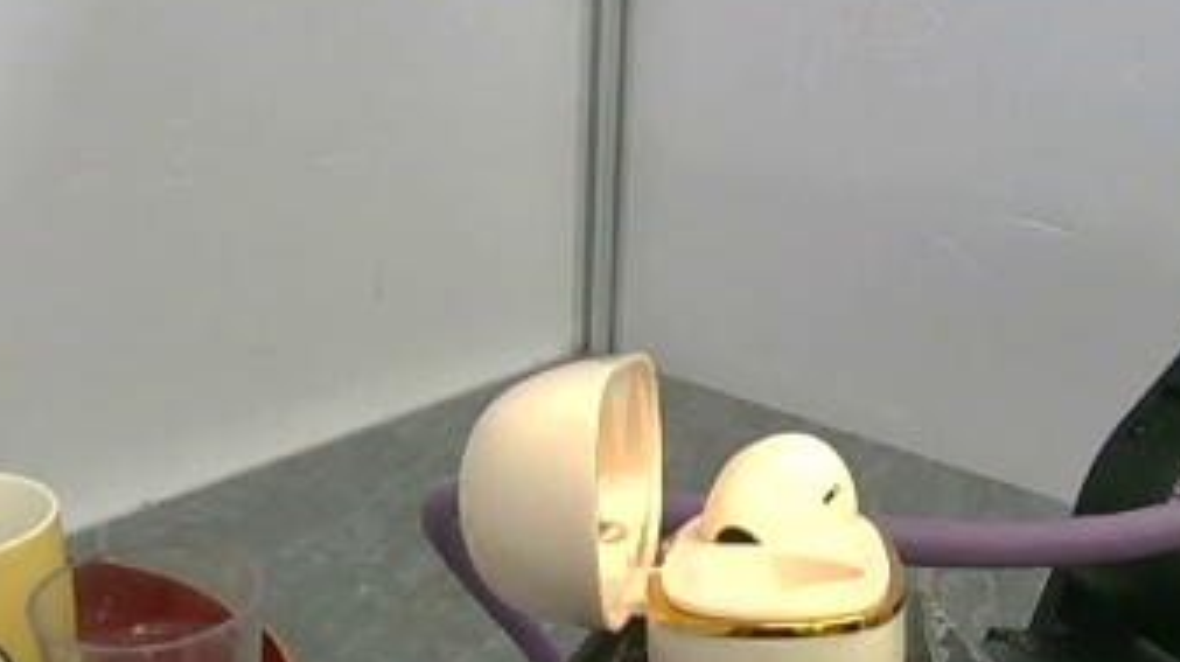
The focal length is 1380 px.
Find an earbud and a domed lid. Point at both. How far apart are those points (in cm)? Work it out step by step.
Earbud: pixel (786, 488), depth: about 11.9 cm
Domed lid: pixel (565, 453), depth: about 11.0 cm
Difference across the image: about 1.8 cm
Depth difference = 11.9 - 11.0 = 0.9 cm
Straight-line distance = sqrt(difference across the image^2 + depth difference^2) = sqrt(1.8^2 + 0.9^2) = 2.0 cm
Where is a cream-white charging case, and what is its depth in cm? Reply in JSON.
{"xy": [775, 639], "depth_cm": 10.8}
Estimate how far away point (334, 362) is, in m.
0.915
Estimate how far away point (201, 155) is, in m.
0.789
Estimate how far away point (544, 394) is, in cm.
11.7
